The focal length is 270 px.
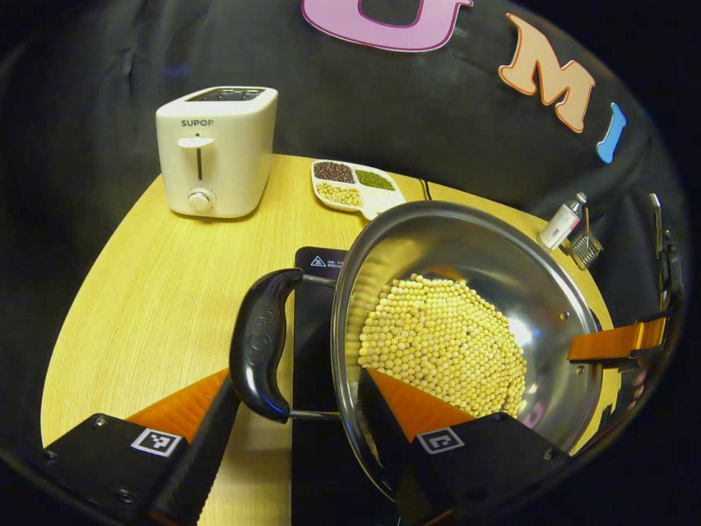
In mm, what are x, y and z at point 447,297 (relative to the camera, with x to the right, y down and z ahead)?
(87, 34, 222)

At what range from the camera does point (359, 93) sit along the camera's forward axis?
0.387 meters

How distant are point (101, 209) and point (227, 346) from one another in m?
0.467

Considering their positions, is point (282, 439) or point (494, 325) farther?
point (494, 325)

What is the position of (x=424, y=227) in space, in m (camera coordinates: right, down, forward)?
(0.056, -0.030, 0.191)

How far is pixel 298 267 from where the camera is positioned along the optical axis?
0.715ft

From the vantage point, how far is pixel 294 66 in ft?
1.080

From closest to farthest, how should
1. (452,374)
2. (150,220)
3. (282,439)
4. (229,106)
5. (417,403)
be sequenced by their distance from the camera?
1. (417,403)
2. (282,439)
3. (452,374)
4. (229,106)
5. (150,220)

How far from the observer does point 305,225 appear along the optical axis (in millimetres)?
326

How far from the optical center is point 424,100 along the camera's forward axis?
394mm

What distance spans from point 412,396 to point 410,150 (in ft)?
1.700

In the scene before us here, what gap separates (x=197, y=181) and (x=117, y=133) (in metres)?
0.303

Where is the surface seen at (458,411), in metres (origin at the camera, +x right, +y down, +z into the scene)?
(0.053, 0.074, 0.093)

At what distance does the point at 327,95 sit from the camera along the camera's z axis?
38.8cm

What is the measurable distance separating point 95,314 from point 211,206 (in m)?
0.185

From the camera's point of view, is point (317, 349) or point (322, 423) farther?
point (317, 349)

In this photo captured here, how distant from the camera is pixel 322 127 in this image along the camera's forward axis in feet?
1.458

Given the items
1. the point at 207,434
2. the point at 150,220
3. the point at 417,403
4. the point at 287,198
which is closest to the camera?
the point at 207,434

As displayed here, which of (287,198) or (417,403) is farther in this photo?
(287,198)

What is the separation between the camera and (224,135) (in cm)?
20.6

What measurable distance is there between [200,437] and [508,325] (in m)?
0.264

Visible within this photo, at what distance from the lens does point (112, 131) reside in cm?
26.4

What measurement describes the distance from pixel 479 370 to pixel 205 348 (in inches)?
8.83
